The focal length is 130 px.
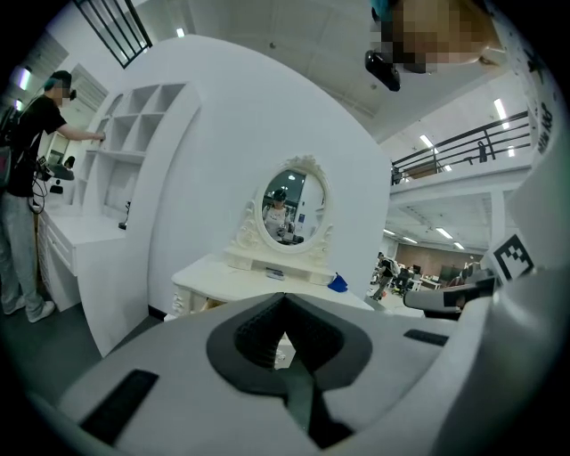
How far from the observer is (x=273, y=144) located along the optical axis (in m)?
0.902

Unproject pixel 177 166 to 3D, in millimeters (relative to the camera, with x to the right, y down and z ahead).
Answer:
(-780, -450, 790)

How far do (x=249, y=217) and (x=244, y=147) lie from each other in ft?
1.712

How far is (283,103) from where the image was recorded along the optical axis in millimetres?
902

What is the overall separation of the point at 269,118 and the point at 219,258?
110.0 cm

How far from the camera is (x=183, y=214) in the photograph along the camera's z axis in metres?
0.816

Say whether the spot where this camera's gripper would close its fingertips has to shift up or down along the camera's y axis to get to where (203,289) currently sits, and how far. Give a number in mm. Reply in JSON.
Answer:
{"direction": "down", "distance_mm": 180}

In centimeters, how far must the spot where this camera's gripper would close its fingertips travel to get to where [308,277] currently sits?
79.9

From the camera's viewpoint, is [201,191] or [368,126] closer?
[201,191]

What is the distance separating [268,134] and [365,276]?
57.11 inches

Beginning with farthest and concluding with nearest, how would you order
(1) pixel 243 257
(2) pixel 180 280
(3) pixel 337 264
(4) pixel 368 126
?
(4) pixel 368 126 → (3) pixel 337 264 → (1) pixel 243 257 → (2) pixel 180 280

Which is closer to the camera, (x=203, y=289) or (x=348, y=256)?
(x=203, y=289)

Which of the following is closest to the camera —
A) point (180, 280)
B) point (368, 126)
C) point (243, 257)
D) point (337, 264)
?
point (180, 280)

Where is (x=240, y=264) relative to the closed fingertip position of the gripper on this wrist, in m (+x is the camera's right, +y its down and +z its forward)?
(-0.261, 0.155, 0.633)

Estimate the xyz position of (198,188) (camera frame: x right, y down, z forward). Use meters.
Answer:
(-0.597, -0.277, 0.828)

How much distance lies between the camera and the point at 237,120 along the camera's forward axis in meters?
0.851

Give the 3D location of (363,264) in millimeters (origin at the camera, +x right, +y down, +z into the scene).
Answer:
(708, 320, 1074)

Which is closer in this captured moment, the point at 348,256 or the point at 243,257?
the point at 243,257

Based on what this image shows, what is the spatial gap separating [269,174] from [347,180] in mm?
635

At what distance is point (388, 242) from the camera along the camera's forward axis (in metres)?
5.327

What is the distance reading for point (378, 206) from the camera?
3.585ft

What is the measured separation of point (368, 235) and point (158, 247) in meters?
1.694

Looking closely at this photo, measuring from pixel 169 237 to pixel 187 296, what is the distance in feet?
1.947

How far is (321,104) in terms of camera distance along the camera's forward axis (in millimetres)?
960

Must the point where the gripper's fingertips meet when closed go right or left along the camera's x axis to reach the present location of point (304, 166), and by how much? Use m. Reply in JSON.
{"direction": "right", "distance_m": 0.136}

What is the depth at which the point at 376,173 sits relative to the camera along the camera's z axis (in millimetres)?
1081

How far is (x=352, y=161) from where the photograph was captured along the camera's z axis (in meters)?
1.017
